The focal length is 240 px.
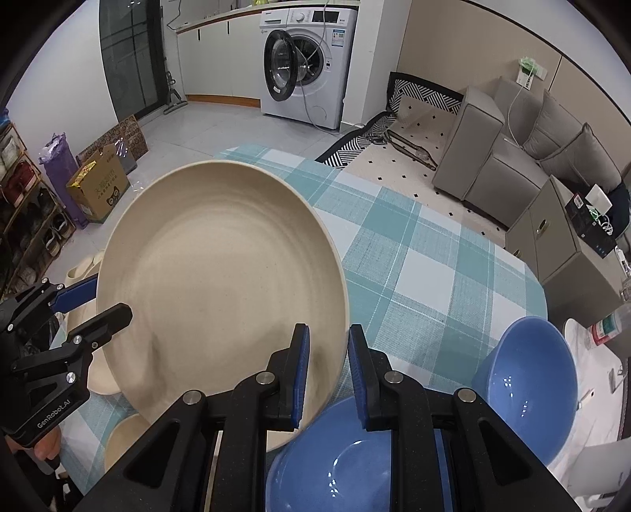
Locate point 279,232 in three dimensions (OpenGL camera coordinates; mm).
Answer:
(-30, 25, -148)

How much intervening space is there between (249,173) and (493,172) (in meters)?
1.122

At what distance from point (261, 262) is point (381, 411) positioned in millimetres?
114

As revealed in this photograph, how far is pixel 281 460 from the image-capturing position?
0.116 meters

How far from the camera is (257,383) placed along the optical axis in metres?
0.074

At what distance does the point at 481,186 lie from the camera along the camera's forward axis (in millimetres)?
926

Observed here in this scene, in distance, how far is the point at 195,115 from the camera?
4.968 feet

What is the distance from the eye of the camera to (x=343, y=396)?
215mm

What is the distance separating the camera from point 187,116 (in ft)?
4.958

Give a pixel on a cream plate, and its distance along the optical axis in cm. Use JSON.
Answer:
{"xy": [221, 284], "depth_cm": 14.9}

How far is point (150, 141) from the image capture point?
128.7cm

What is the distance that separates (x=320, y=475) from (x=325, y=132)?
5.305 feet

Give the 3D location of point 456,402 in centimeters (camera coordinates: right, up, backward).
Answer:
(4.2, -4.2, -6.1)

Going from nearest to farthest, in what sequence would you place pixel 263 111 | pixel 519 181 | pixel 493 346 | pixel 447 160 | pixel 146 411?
pixel 146 411, pixel 493 346, pixel 519 181, pixel 447 160, pixel 263 111

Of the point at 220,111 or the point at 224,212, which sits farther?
the point at 220,111

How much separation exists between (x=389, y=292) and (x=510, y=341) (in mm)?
154

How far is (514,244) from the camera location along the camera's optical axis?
0.728 metres

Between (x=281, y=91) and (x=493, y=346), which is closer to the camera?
(x=493, y=346)
